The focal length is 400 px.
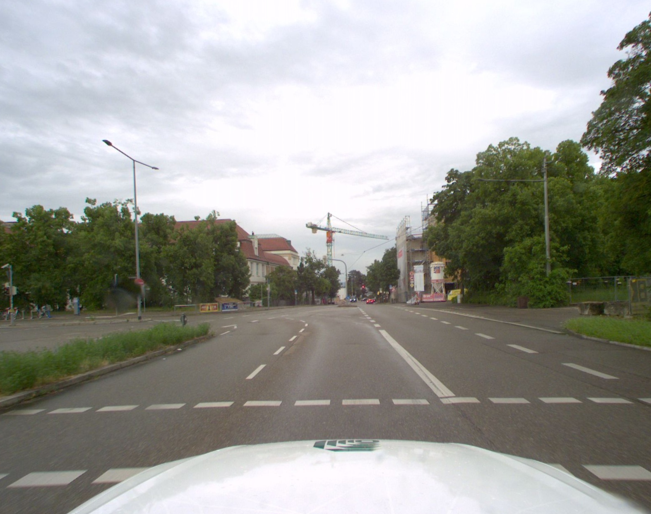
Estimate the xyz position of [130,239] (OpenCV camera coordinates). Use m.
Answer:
(-22.65, -1.86, 48.04)

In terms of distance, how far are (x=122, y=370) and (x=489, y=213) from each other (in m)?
29.8

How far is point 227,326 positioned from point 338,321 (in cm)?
585

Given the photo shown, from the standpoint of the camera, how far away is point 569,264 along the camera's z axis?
35126 millimetres

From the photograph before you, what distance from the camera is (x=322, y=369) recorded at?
26.0 ft

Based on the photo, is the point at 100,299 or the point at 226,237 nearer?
the point at 100,299

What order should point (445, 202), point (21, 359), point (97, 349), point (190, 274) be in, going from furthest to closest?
point (190, 274) > point (445, 202) > point (97, 349) > point (21, 359)

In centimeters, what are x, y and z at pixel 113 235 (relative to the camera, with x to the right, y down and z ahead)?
(-2440, -226, 4778)

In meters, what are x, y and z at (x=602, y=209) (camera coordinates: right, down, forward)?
(10.85, -1.83, 15.42)

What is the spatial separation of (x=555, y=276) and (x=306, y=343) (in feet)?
78.1

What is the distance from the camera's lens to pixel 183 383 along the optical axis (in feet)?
23.6

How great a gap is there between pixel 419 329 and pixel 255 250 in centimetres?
6691

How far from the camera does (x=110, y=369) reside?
882cm

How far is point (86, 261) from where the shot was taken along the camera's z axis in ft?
148

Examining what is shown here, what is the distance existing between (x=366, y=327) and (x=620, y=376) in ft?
36.2

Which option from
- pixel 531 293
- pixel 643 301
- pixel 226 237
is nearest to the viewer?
pixel 643 301

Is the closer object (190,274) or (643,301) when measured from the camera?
(643,301)

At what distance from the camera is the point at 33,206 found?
56.6 m

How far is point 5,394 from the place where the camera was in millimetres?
6402

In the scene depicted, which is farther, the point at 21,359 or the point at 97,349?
the point at 97,349

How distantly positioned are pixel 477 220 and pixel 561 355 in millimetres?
25333

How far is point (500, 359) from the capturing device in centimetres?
849

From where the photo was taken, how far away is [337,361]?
876 centimetres
